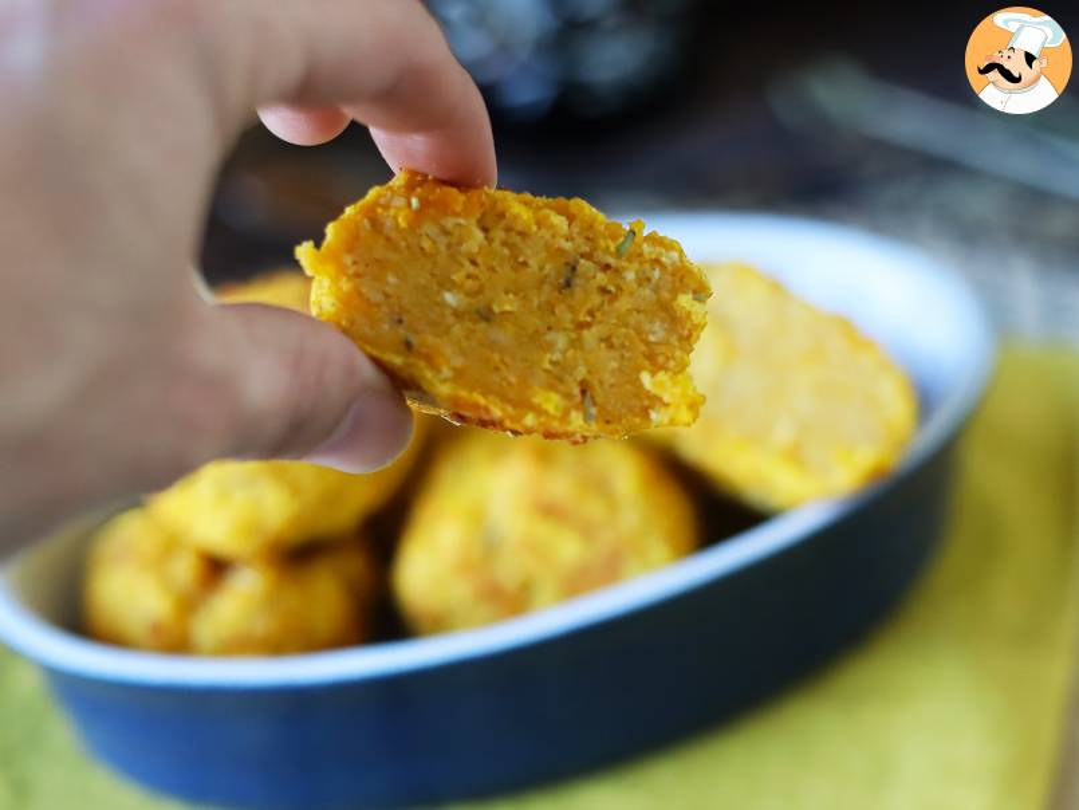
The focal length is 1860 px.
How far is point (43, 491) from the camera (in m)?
0.187
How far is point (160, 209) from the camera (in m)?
0.184
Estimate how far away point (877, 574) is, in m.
0.364
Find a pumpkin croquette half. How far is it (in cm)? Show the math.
Pixel: (514, 309)
Edges: (296, 248), (686, 357)
Size in the image = √((686 − 296)² + (357 − 248)²) = 405 px
True size ≈ 5.3 cm
Depth = focal length × true size ÷ size in the image = 1860 × 5.3 ÷ 405 = 24.3 cm
